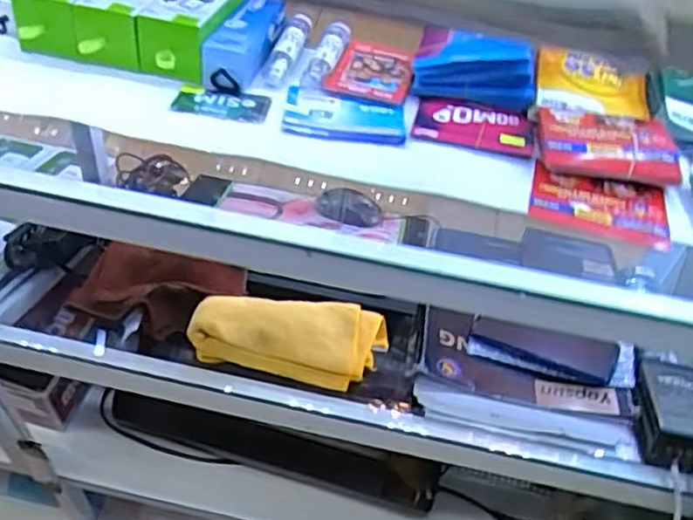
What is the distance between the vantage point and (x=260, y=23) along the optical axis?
0.700 meters

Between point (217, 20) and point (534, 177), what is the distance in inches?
13.44

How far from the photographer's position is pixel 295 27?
2.407ft

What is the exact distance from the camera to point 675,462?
657 millimetres

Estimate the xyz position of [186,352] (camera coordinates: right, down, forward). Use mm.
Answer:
(-165, 96, 715)

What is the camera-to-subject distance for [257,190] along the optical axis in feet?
1.929

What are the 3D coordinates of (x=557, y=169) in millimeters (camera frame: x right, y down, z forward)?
(178, -76, 588)

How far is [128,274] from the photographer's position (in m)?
0.764

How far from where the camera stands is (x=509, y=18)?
263 millimetres

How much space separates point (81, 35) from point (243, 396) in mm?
372

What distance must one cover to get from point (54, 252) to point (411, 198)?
449 mm

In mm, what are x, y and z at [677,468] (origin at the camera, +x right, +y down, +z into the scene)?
(312, 197, 656)

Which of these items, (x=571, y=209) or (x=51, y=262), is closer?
(x=571, y=209)

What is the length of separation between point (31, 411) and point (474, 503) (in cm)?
55.9

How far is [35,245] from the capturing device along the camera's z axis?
77.6 cm

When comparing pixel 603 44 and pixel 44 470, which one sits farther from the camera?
pixel 44 470

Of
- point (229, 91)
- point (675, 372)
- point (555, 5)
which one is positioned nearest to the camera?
point (555, 5)

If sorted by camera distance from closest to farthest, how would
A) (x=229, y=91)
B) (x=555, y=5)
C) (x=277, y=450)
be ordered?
(x=555, y=5) → (x=229, y=91) → (x=277, y=450)

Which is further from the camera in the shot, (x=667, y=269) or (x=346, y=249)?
(x=667, y=269)

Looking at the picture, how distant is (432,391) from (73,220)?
38.2 centimetres

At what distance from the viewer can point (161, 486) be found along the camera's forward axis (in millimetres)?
855

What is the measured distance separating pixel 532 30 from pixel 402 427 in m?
0.476

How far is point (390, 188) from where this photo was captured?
1.828 feet
